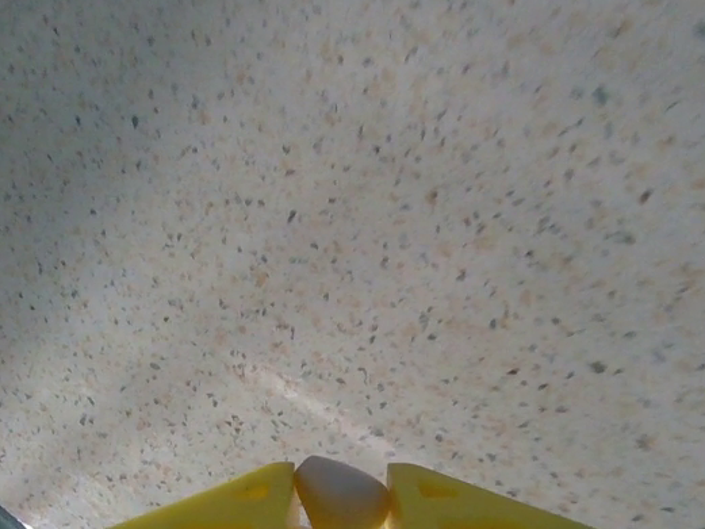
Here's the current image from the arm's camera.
<question>For this photo, is the spot at (620, 467) or the whitish earbud at (341, 508) closer to the camera? Return JSON.</question>
<answer>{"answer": "whitish earbud at (341, 508)"}</answer>
<question>I'm trying to tell which is farther from the camera, the spot at (137, 367) or the spot at (548, 186). Return JSON.</question>
<answer>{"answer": "spot at (137, 367)"}</answer>
<question>How far does the spot at (673, 524) lie from the point of view of this shot? In cm, please. Round it. Return JSON.</question>
<answer>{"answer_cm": 15}</answer>
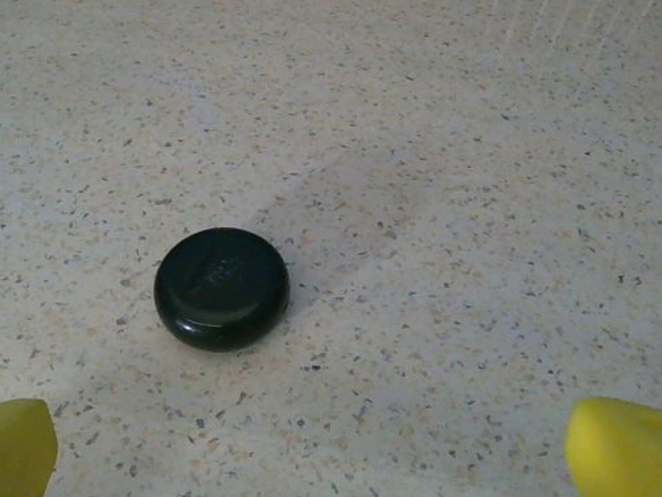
<question>For this photo, is the table at (471, 109) or the black round charging case at (222, 288) closer to the camera? Return JSON.</question>
<answer>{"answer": "black round charging case"}</answer>
<question>I'm trying to tell which is farther from the camera, the spot at (290, 308) or the spot at (482, 217). Return JSON.</question>
<answer>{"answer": "spot at (482, 217)"}</answer>
<question>How far does the spot at (493, 284) lie from the point of view of this shot? In cm, please. Round it. Return JSON.</question>
<answer>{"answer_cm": 21}</answer>
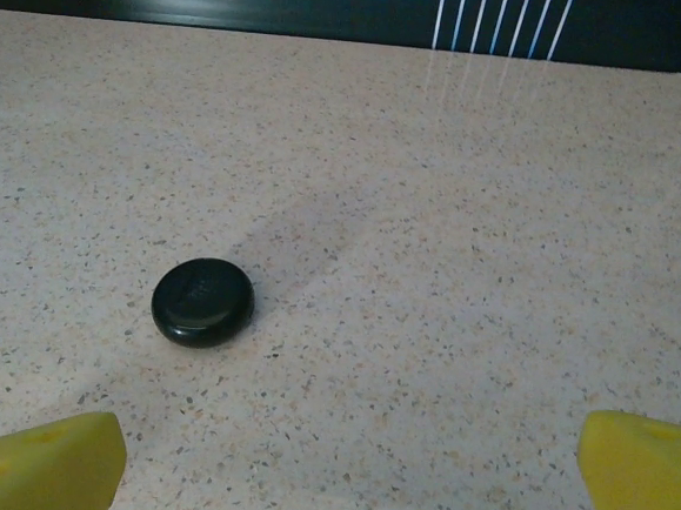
<question>For this photo, is the spot at (19, 456) or the black case at (202, 302) closer to the camera? Return JSON.</question>
<answer>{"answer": "spot at (19, 456)"}</answer>
<question>I'm trying to tell which is farther from the camera, the spot at (636, 267) or the spot at (87, 113). Return JSON.</question>
<answer>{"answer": "spot at (87, 113)"}</answer>
<question>How far does the spot at (602, 333) lie from the point of view of this shot? In cm, please. Round it. Return JSON.</question>
<answer>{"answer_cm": 24}</answer>
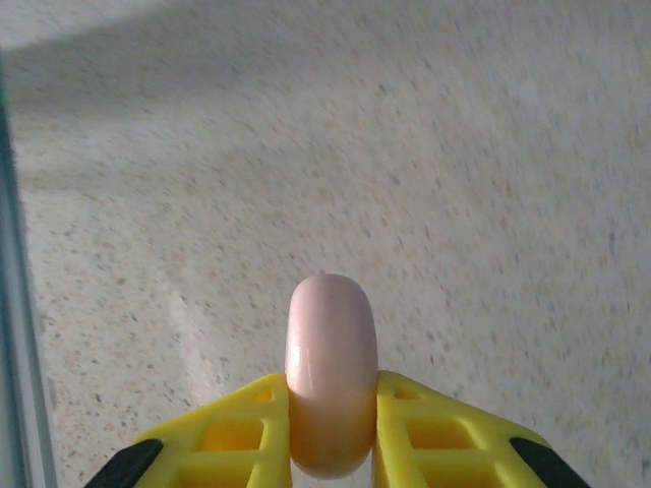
<question>For this photo, is the pink puck at (331, 376) or the spot at (624, 193) closer to the camera? Return JSON.</question>
<answer>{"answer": "pink puck at (331, 376)"}</answer>
<question>I'm trying to tell which is farther from the camera, the spot at (572, 453) or the spot at (304, 359). Return JSON.</question>
<answer>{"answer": "spot at (572, 453)"}</answer>
<question>How far does the spot at (149, 303) lie from the point of view of this shot? In cm, please. Round it. Return JSON.</question>
<answer>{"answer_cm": 26}</answer>
